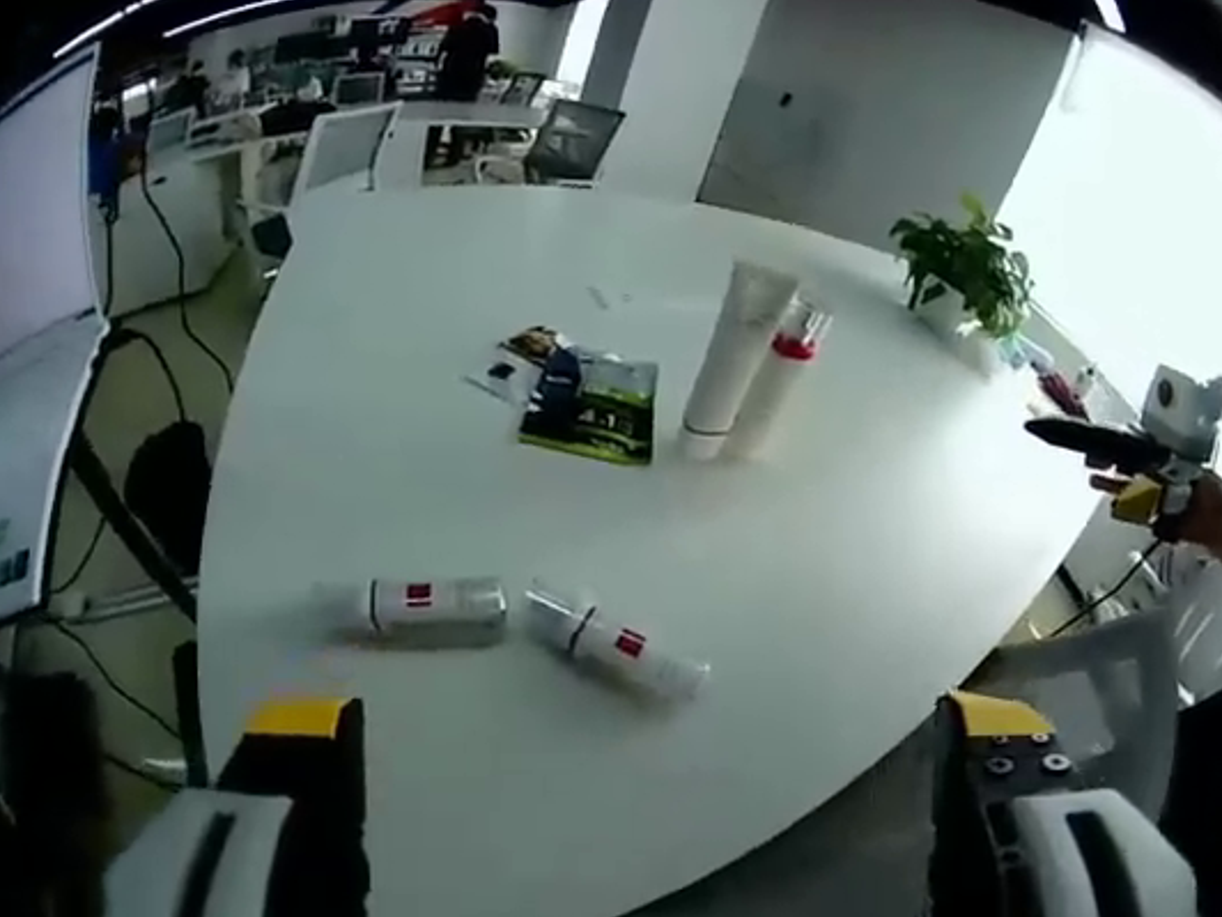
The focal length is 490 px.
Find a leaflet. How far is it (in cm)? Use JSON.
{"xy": [600, 412], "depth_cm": 44.4}
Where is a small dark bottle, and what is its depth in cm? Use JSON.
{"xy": [559, 387], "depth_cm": 45.4}
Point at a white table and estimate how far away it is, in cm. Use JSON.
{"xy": [874, 555], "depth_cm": 41.9}
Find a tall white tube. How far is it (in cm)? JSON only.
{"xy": [731, 352], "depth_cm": 35.7}
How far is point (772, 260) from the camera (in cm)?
94.8
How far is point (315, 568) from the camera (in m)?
0.268
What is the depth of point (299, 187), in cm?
101.2
